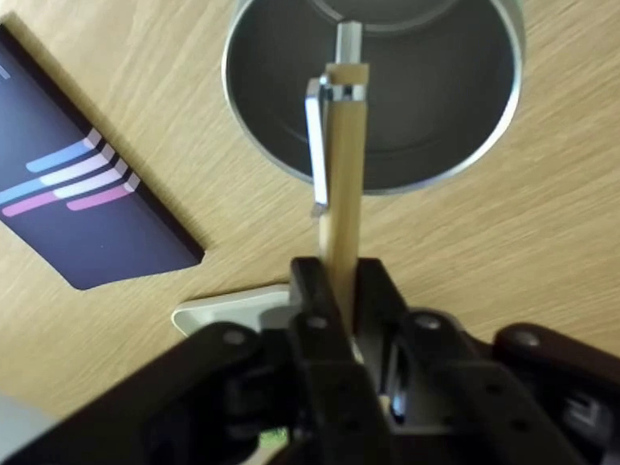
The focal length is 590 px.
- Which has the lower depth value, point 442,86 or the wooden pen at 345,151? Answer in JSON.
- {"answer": "wooden pen at 345,151"}
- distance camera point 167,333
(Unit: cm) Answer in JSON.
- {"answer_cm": 55.9}
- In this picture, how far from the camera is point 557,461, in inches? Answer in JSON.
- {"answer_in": 3.3}
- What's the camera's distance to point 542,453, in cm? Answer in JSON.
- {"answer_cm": 8.6}
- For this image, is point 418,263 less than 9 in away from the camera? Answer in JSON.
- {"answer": false}
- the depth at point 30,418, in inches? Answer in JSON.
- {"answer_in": 33.6}
